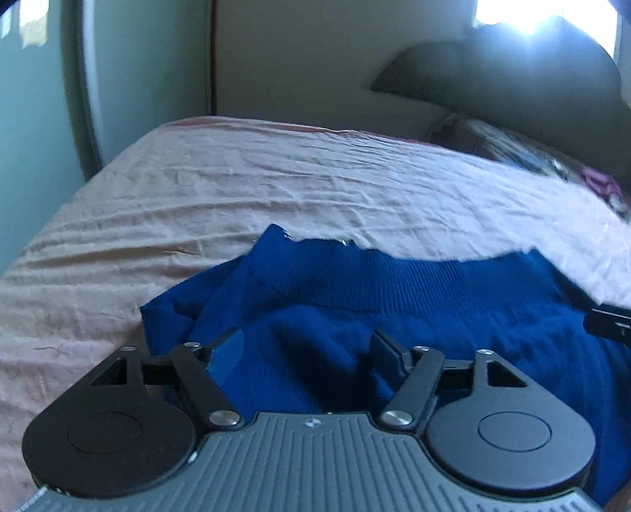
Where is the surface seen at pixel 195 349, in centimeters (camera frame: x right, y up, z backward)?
(-4.4, -3.3, -10.4)

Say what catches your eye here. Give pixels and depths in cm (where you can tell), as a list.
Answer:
- blue knitted garment (355, 299): 20.2 cm
- pink bedsheet (276, 185): 31.9 cm
- ribbed band (394, 276)

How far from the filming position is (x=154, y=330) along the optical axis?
150 millimetres

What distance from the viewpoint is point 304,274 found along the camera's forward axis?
208 millimetres

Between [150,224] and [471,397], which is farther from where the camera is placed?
[150,224]

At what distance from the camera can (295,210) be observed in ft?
0.938

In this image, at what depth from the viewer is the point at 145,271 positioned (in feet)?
0.680

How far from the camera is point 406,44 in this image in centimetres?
94.6

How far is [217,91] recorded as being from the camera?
118.0 centimetres

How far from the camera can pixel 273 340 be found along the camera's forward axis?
0.559ft

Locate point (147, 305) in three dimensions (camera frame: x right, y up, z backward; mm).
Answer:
(-102, -26, -163)

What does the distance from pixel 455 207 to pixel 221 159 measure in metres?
0.310

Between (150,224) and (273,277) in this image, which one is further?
(150,224)

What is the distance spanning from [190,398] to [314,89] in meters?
1.356

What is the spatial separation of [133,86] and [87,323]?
2.676 ft

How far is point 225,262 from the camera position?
205 millimetres

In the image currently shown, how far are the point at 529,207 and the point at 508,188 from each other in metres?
0.056

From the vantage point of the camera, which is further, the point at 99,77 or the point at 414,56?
the point at 414,56
